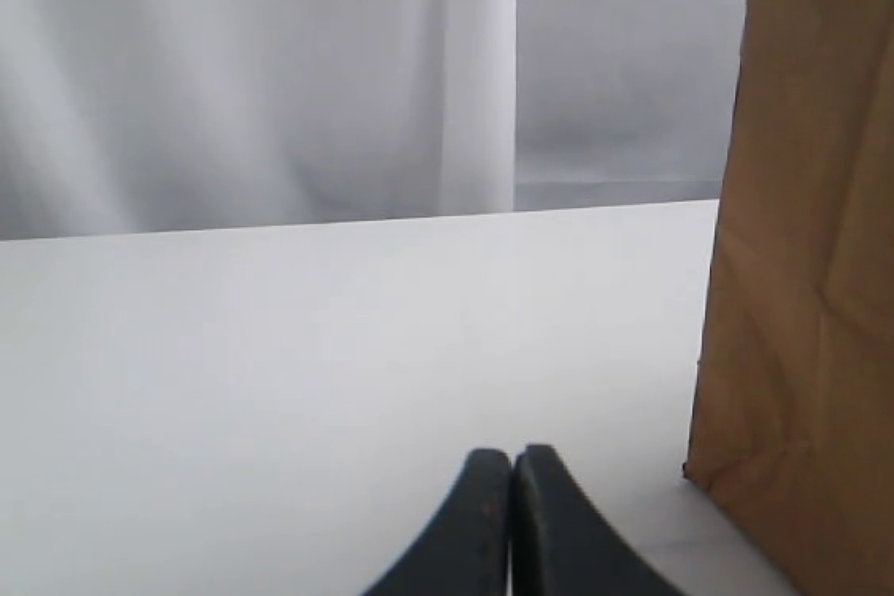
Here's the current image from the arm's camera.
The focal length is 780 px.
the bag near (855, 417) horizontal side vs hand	right
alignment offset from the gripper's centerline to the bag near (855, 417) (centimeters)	right: 11.7 / down: 5.1
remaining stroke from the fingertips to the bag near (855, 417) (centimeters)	13.9
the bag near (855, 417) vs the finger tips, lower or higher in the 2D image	higher
